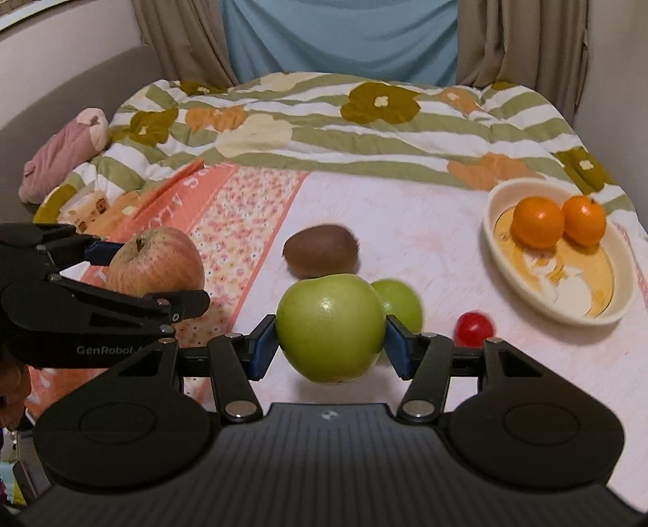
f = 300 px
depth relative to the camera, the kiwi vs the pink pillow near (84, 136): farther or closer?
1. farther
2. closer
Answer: 2.
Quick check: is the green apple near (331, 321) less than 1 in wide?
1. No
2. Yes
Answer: 1.
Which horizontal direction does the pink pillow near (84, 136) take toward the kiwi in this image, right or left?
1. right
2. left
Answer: 1.
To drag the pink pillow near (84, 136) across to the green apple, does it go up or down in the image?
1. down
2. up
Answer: 1.
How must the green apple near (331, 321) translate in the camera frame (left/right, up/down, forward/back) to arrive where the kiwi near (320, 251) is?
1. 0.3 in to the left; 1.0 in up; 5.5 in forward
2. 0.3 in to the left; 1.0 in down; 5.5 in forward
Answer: 1.
